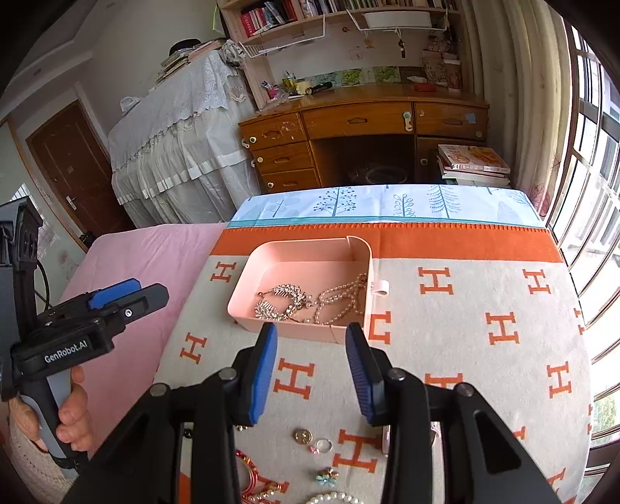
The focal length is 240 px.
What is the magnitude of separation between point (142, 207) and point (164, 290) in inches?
81.11

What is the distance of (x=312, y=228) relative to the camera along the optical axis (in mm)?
413

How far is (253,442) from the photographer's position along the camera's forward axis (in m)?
0.212

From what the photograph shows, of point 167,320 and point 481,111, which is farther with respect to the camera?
point 481,111

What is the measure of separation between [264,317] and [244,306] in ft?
0.112

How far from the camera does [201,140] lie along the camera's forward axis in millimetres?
1026

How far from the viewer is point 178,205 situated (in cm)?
139.3

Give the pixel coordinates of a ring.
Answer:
(324, 446)

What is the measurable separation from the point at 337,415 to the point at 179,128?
1.492 meters

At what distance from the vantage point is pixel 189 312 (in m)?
0.365

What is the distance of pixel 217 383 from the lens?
6.8 centimetres

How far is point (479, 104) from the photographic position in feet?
1.944

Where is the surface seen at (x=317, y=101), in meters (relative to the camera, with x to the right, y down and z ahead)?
(0.032, -0.754, 0.891)

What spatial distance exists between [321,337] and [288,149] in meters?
1.053

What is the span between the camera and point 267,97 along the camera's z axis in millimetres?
1149

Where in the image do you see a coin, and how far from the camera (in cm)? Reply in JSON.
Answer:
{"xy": [302, 436], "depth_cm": 20.5}

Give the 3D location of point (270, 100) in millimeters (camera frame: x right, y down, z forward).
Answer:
(-238, -984, 1139)

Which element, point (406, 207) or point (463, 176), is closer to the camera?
point (406, 207)

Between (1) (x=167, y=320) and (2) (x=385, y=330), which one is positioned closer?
(2) (x=385, y=330)
